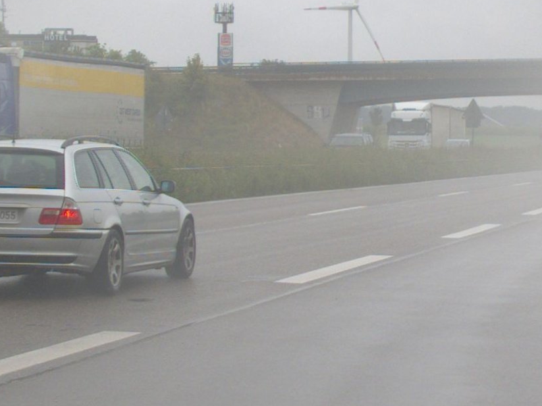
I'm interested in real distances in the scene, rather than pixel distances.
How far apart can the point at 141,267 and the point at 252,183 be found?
34836mm

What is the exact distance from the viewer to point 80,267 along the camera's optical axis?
62.5ft

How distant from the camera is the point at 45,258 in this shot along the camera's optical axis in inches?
727

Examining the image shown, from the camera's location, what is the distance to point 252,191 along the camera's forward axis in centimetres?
5535

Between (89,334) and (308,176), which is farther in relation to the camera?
(308,176)

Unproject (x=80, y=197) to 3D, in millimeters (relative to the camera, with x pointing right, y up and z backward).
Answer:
(-1604, 50, -19046)

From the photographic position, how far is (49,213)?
18574 mm

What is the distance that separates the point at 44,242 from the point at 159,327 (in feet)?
5.62

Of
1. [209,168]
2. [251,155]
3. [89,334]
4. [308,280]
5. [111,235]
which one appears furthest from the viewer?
[251,155]

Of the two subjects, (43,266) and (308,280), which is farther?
(308,280)

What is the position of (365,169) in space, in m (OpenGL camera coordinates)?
(2.96, 1.04, -70.69)

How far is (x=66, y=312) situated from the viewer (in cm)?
1837

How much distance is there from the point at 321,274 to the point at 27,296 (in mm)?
5919

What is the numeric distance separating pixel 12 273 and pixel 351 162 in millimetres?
50575

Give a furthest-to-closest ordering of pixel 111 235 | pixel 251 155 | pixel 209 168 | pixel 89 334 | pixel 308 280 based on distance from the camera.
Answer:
pixel 251 155
pixel 209 168
pixel 308 280
pixel 111 235
pixel 89 334

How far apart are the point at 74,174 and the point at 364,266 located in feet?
24.3

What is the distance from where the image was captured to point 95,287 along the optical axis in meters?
18.6

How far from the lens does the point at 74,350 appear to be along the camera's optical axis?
1517 cm

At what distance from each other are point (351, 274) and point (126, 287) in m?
3.81

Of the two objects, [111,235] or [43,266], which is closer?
[43,266]

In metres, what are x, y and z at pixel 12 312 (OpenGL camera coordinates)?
(-2.09, -0.88, -18.39)

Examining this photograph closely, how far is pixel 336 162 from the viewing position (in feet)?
220

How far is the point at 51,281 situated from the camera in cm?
1848
